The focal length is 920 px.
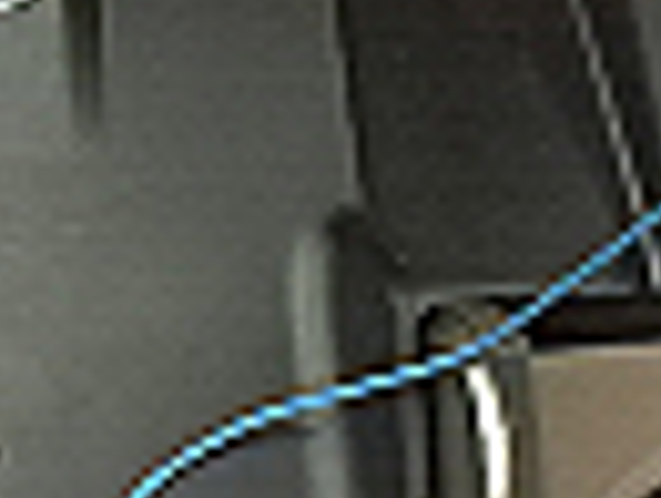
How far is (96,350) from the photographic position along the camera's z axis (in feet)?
1.32

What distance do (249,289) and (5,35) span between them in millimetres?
161

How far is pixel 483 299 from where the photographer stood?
1.327ft

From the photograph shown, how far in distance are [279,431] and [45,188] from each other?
151mm

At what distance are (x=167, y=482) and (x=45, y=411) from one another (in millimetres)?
59

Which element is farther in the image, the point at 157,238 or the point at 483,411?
the point at 157,238

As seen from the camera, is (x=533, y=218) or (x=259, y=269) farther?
(x=533, y=218)

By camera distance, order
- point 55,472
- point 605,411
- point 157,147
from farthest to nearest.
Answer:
1. point 157,147
2. point 55,472
3. point 605,411

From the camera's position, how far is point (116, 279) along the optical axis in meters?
0.41

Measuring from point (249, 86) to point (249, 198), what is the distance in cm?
5.9

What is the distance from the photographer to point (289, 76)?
1.523 ft

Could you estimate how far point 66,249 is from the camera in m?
0.41

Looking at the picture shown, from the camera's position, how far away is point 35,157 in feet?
1.38

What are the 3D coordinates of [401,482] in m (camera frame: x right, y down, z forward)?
(0.031, 0.101, 0.393)

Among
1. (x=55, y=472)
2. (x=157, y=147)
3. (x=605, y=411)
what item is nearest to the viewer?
(x=605, y=411)

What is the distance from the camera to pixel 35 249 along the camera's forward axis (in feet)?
1.34

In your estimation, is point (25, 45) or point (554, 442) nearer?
point (554, 442)

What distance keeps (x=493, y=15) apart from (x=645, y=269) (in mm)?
174

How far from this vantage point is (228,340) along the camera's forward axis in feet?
1.36

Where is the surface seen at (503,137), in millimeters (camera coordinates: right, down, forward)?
(100, -65, 536)

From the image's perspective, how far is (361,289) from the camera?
421 mm

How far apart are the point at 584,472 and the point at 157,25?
28.7 centimetres

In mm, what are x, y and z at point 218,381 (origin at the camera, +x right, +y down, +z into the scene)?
(-49, 59, 408)
